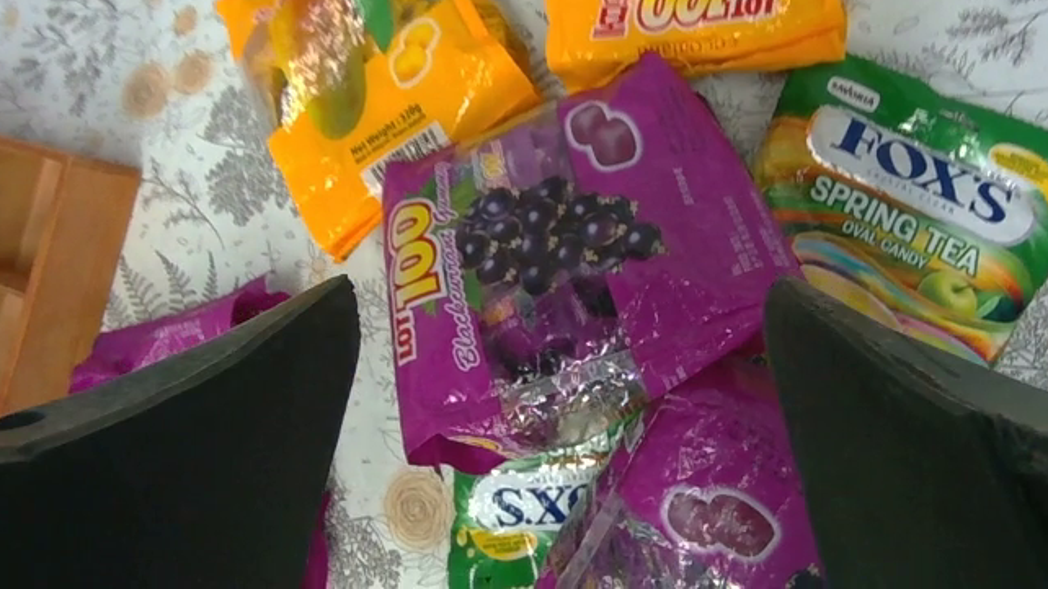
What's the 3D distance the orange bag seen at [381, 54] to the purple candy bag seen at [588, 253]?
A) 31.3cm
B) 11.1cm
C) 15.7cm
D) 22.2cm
C
